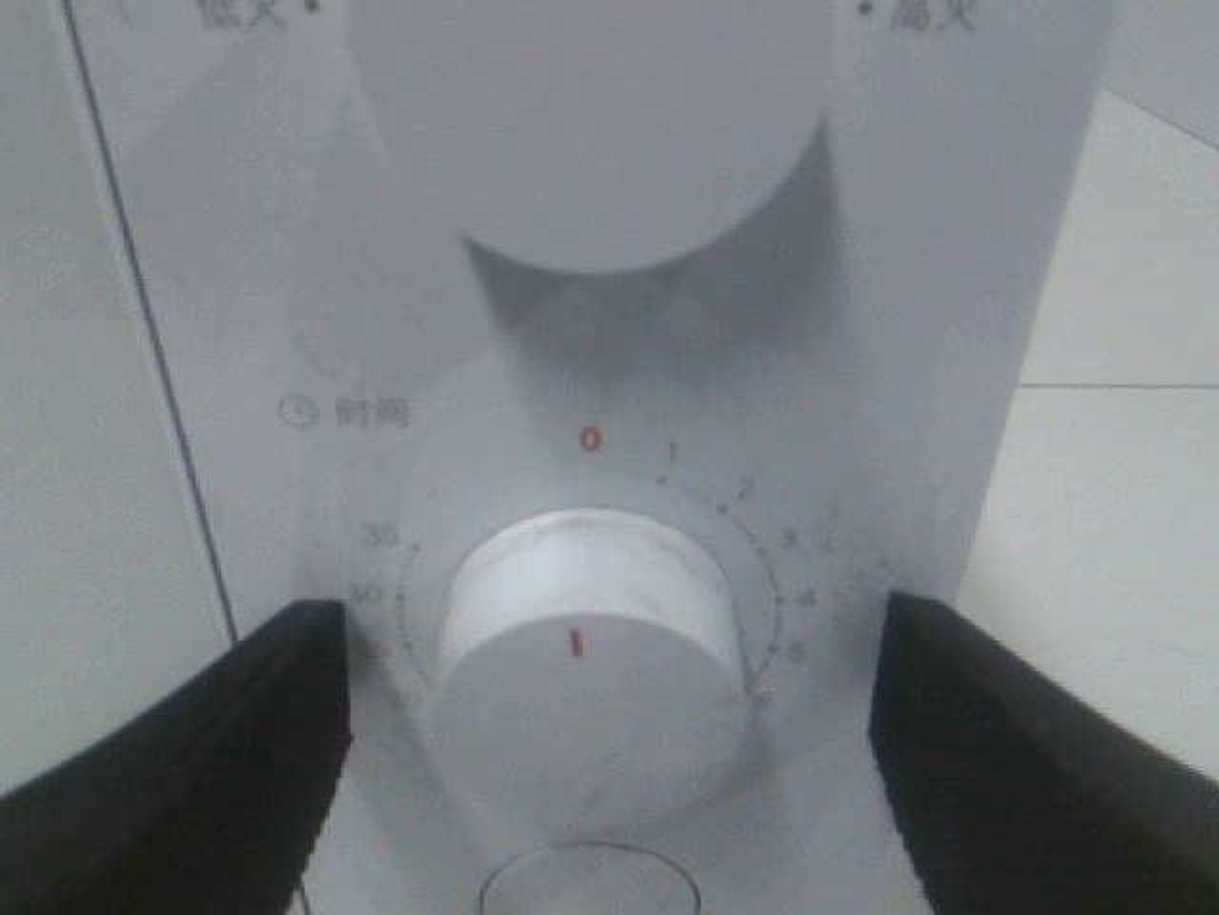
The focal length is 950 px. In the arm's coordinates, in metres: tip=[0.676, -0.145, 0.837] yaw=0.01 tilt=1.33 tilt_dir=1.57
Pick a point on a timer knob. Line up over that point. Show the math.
Timer knob: at (585, 668)
Going straight down, the gripper lands at: (610, 666)
Gap right in the picture ≈ -0.004 m
Gap up in the picture ≈ -0.008 m
Picture right, in the arm's axes = (cos(yaw), sin(yaw)) = (cos(0.01), sin(0.01)) = (1.000, 0.010)
Picture up, in the arm's axes = (-sin(yaw), cos(yaw)) = (-0.010, 1.000)
Move = gap right * picture right + gap up * picture up = -0.004 * (1.000, 0.010) + (-0.008) * (-0.010, 1.000) = (-0.004, -0.008) m
Goal = tip + move = (0.676, -0.145) + (-0.004, -0.008) = (0.672, -0.153) m
Distance to move = sqrt((-0.004)^2 + (-0.008)^2) = 0.009 m
Lined up before moving (within 0.02 m)? 0.009 < 0.02, so yes
